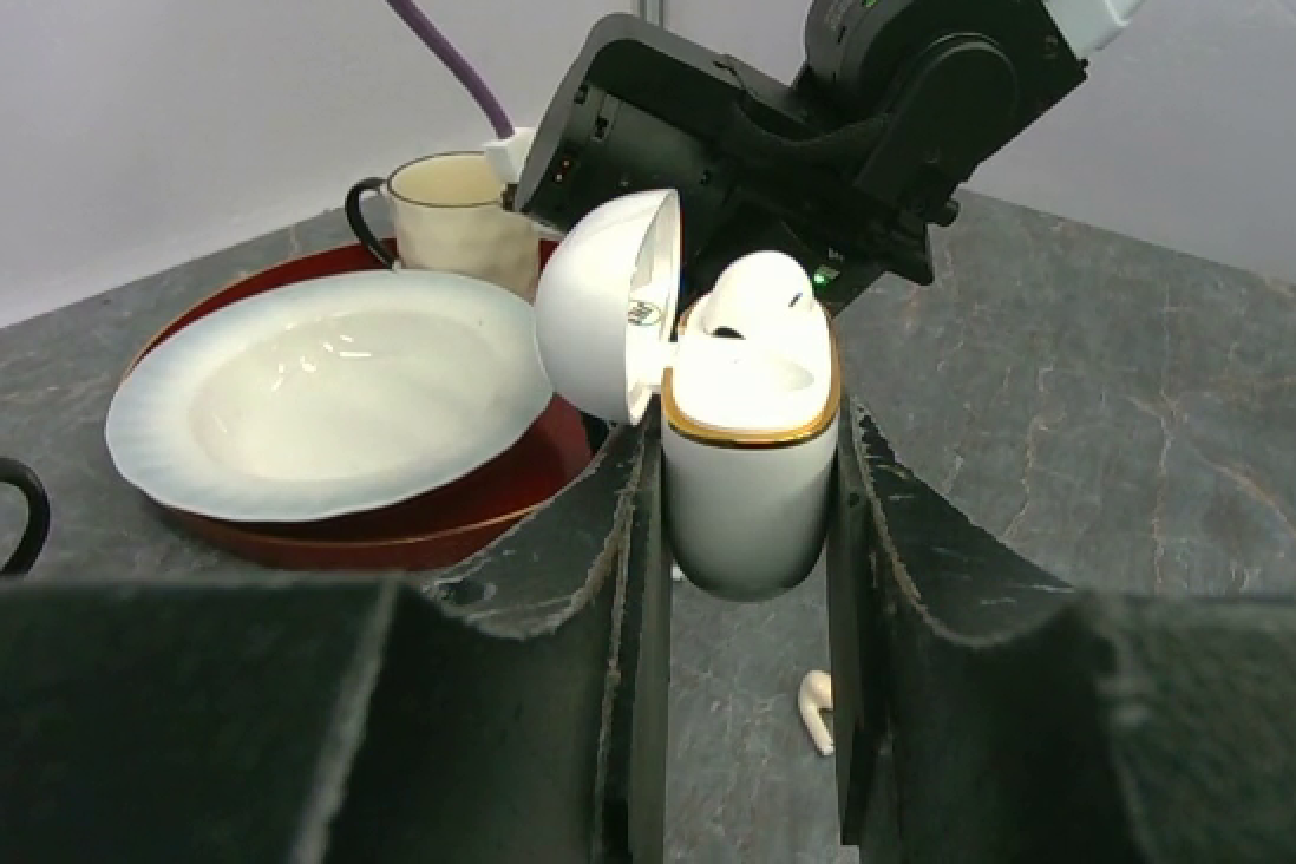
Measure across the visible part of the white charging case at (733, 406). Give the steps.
Physical size ≈ 5.4 cm
Opposite edges: (596, 211), (823, 534)
Apparent size = √((823 − 596)² + (534 − 211)²) = 395 px
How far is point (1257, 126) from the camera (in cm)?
72.4
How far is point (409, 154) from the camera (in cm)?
81.0
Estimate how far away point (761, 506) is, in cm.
10.9
